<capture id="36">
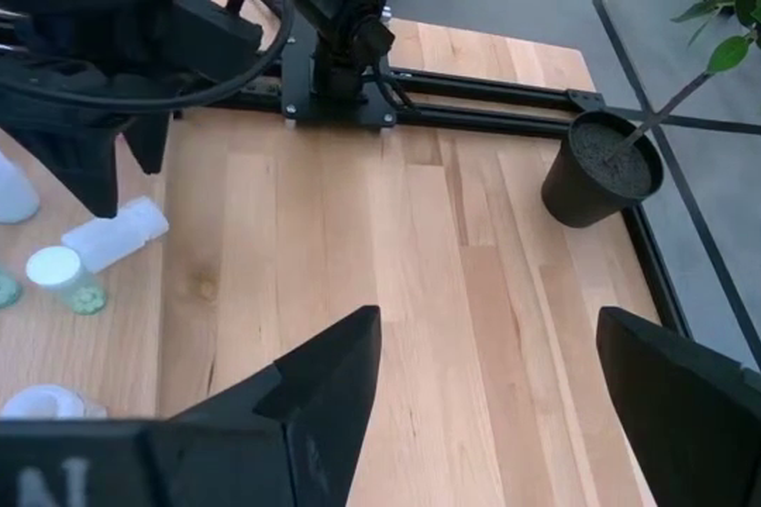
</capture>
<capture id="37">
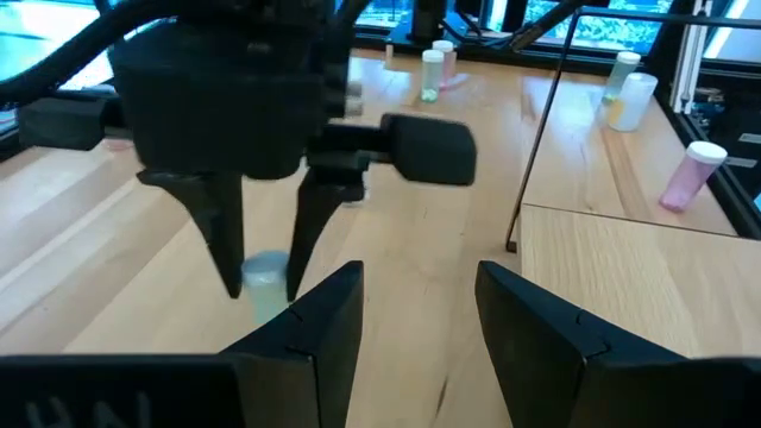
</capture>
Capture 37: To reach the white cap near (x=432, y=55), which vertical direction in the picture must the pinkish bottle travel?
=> Up.
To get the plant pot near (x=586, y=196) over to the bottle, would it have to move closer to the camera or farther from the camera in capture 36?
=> Closer.
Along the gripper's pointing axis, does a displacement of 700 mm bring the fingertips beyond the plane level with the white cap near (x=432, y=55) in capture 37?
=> Yes.
